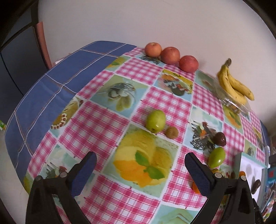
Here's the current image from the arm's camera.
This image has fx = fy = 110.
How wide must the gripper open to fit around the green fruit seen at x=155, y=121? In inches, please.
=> Somewhere near 1.5 in.
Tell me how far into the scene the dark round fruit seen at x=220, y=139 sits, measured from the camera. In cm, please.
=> 19.6 cm, roughly.
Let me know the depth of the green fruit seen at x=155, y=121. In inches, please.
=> Approximately 7.5 in.
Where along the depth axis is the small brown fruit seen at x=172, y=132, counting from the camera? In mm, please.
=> The depth is 197 mm.
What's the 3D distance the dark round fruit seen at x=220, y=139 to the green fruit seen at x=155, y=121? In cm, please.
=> I'd say 16.7 cm.
